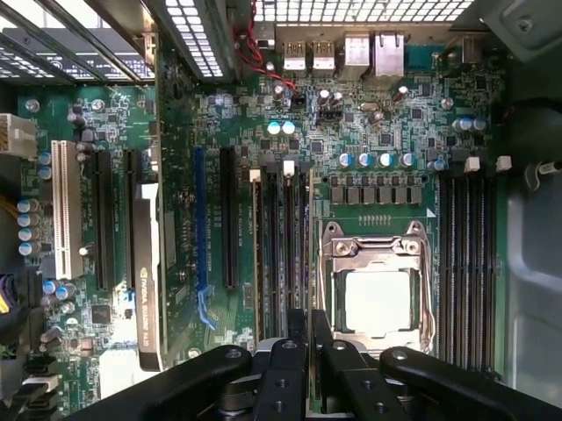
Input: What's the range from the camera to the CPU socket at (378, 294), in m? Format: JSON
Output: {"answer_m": 0.224}
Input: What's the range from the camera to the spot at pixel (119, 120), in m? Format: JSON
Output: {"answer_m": 0.223}
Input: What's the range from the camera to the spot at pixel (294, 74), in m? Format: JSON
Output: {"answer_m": 0.219}
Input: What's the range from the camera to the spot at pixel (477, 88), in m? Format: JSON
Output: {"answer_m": 0.229}
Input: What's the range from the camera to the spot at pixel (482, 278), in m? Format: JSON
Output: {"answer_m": 0.231}
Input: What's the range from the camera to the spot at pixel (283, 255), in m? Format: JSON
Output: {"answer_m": 0.225}
